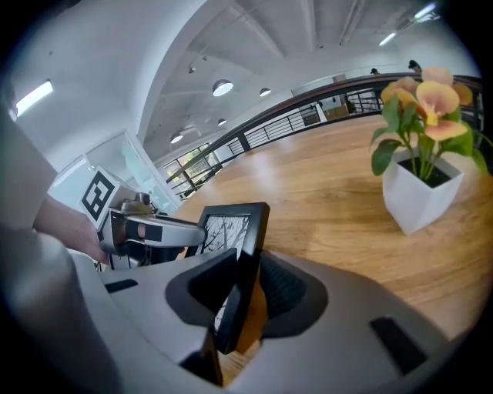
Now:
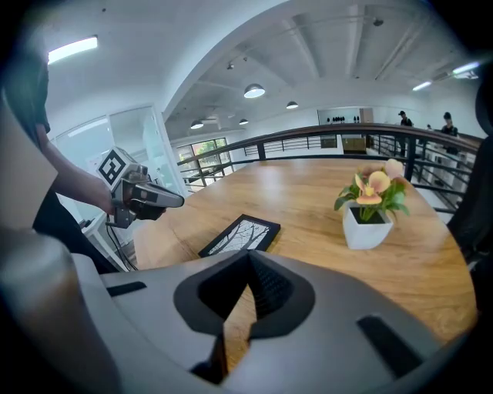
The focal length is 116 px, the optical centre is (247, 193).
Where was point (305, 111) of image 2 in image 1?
[279, 94]
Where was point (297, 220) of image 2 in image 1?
[310, 209]
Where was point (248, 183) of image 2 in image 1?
[238, 177]
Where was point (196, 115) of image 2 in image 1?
[172, 129]
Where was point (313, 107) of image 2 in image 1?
[286, 88]
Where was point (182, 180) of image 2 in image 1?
[176, 196]
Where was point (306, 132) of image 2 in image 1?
[285, 107]
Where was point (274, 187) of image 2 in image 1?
[265, 173]
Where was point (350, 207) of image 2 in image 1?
[398, 162]
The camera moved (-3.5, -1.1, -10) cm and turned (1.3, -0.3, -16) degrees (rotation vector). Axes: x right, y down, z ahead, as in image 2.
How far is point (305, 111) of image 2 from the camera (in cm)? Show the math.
Same point in image 1: (279, 94)
Lens distortion: too large to triangulate
Depth by eye ≈ 435.4 cm
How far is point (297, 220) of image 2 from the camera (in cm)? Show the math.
Same point in image 1: (310, 209)
Lens distortion: small
Without the rotation = (310, 209) rotated by (-1.3, 0.3, 16) degrees = (304, 229)
Shift in y = 229 − 220 = 9 px, too small to triangulate
Depth by eye ≈ 26.0 cm
